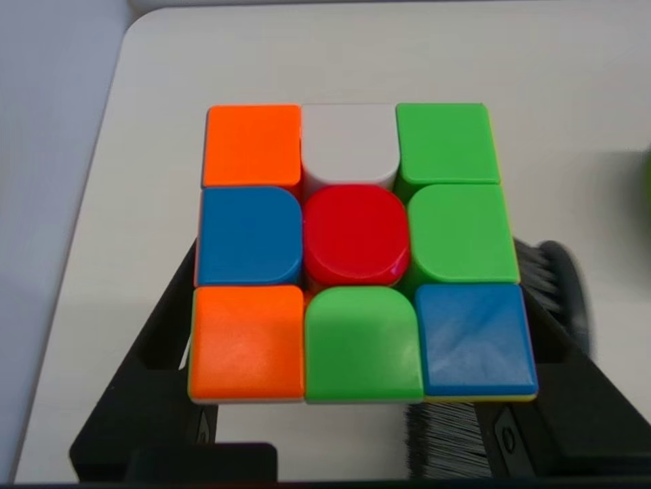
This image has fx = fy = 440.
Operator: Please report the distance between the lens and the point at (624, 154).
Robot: 26.3 cm
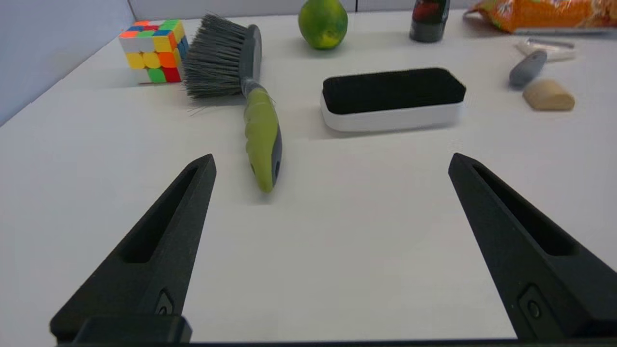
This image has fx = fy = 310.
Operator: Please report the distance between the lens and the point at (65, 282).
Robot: 18.8 cm
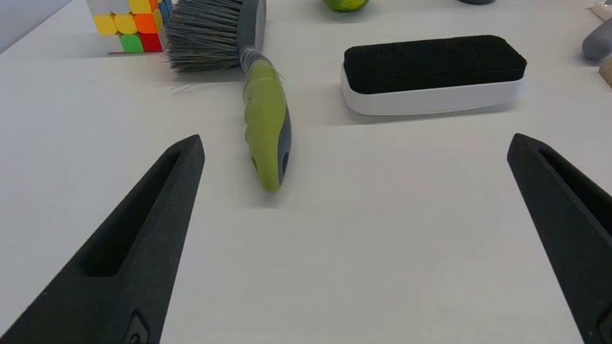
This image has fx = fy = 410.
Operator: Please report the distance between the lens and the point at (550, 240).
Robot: 9.6 cm
